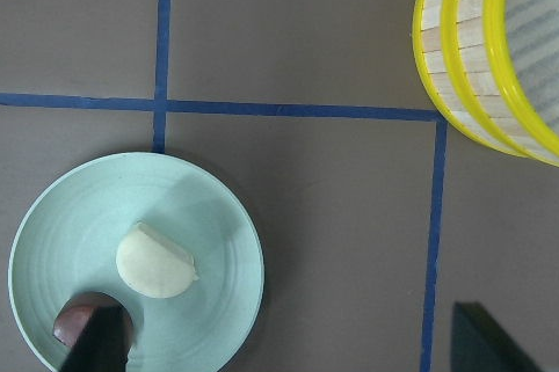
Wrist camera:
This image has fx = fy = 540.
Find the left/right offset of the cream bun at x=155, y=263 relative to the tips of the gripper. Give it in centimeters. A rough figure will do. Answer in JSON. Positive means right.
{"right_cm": -8}
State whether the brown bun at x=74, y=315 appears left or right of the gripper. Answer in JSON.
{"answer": "left"}
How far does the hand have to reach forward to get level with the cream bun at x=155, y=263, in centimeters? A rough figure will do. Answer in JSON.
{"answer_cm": 25}
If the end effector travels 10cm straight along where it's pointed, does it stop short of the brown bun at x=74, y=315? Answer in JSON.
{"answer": true}
